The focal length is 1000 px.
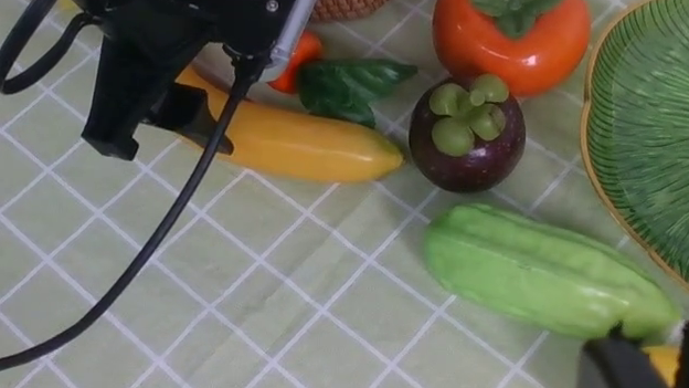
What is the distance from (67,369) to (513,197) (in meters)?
0.261

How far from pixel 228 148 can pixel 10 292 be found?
0.148 metres

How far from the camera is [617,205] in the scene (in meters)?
0.541

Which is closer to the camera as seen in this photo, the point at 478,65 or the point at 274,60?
the point at 274,60

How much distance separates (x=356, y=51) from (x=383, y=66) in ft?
0.190

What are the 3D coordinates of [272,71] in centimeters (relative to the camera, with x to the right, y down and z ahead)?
(-3.1, -5.3, 43.2)

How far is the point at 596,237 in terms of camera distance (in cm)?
54.9

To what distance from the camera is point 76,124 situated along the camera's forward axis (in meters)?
0.614

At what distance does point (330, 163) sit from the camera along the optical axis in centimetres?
55.1

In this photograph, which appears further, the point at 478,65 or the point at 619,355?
the point at 478,65

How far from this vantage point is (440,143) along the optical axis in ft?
1.754

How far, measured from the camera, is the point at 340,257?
555mm

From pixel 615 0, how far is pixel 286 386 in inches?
12.44

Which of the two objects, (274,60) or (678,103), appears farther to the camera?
(678,103)

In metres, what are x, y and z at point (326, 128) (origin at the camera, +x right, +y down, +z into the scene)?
(-0.010, -0.036, 0.554)

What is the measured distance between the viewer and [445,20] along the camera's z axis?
22.51 inches

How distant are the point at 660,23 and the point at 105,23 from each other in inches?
12.72

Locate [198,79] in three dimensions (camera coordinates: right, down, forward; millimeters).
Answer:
(-87, -69, 592)

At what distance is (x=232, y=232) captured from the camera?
56.7 cm

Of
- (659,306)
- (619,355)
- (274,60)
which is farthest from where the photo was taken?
(659,306)

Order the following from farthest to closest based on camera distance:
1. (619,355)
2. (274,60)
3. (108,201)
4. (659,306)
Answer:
(108,201) > (659,306) > (274,60) > (619,355)

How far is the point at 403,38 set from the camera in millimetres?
632

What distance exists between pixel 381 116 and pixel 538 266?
150 millimetres
